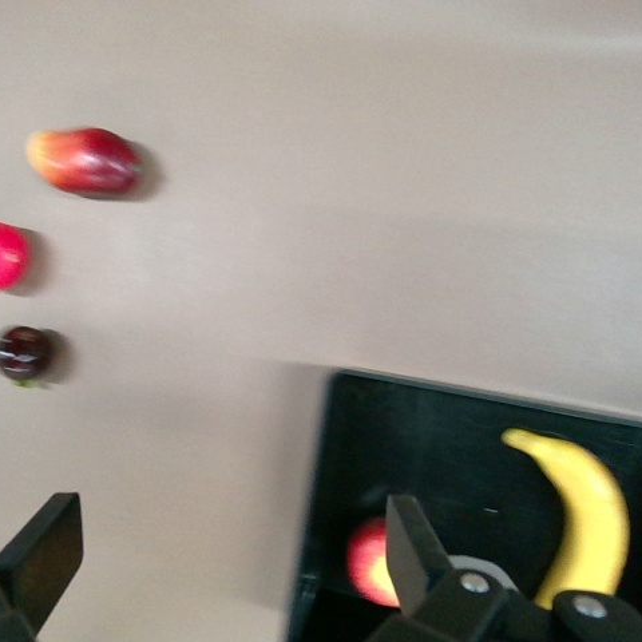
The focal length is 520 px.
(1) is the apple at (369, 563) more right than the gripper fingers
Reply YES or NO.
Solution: YES
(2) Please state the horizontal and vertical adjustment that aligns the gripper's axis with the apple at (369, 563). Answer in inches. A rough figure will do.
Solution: Right: 4 inches / down: 6 inches
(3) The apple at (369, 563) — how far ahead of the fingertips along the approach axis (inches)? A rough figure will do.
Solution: 10 inches
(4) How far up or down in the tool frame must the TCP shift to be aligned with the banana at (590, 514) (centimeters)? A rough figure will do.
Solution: Down: 12 centimeters
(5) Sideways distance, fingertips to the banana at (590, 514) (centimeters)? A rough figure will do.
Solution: Right: 28 centimeters
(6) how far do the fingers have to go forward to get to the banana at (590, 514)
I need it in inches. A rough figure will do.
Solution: 10 inches
